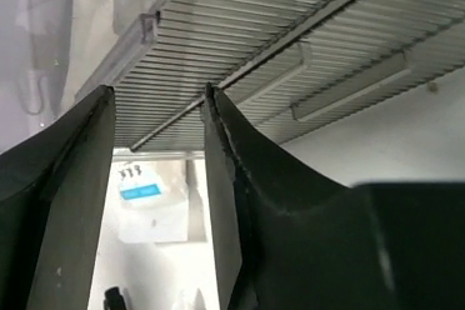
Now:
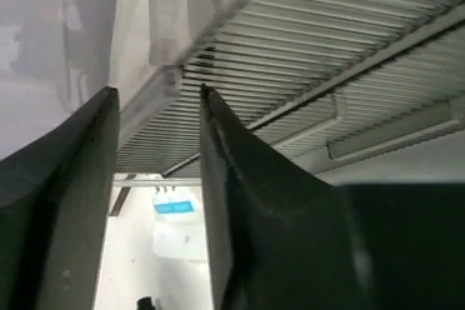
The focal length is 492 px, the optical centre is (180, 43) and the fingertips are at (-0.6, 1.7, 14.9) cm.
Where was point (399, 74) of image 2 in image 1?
[358, 19]
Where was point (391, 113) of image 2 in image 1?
[352, 65]
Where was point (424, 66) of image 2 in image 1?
[381, 10]
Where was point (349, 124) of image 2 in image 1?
[312, 80]
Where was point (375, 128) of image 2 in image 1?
[338, 84]
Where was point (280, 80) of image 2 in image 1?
[244, 36]
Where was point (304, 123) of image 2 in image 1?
[269, 76]
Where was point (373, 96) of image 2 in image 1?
[335, 45]
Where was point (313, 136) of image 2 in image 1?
[278, 96]
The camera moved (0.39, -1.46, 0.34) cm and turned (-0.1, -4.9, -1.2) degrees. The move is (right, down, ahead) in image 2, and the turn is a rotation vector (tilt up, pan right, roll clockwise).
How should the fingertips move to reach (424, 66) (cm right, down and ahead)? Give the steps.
In image 1: (381, 10)
Lens distortion: small
Without the rotation = (381, 10) rotated by (0.1, 4.9, 1.2) degrees = (433, 13)
Shift in y = 13 - 66 = -53 px
Pixels from centre = 13 - 43 = -30 px
Depth = (focal length × move down - pixels from centre × move ahead) / shift = (492 × (-1.46) - (-30) × 0.34) / (-53) = (-718.32 - (-10.2)) / (-53) = -708.12 / (-53) = 13.4 cm
Right of the camera = (x - centre x) × depth / focal length = (424 - 180) × 13.4 / 492 = 6.6 cm
Down from the camera = (y - centre y) × depth / focal length = (66 - 43) × 13.4 / 492 = 0.6 cm
Offset = (right, down, depth) - fingertips = (6.6, 0.6, 13.4) - (-0.6, 1.7, 14.9) = (7.2, -1.1, -1.5) cm
Between the fingers? no
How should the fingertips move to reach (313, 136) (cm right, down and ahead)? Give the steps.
In image 1: (278, 96)
Lens distortion: small
Without the rotation = (278, 96) rotated by (0.1, 4.9, 1.2) degrees = (321, 99)
Shift in y = 99 - 136 = -37 px
Pixels from centre = 99 - 43 = 56 px
Depth = (focal length × move down - pixels from centre × move ahead) / shift = (492 × (-1.46) - 56 × 0.34) / (-37) = (-718.32 - 19.04) / (-37) = -737.36 / (-37) = 19.9 cm
Right of the camera = (x - centre x) × depth / focal length = (313 - 180) × 19.9 / 492 = 5.4 cm
Down from the camera = (y - centre y) × depth / focal length = (136 - 43) × 19.9 / 492 = 3.8 cm
Offset = (right, down, depth) - fingertips = (5.4, 3.8, 19.9) - (-0.6, 1.7, 14.9) = (6.0, 2.1, 5.0) cm
Between the fingers? no
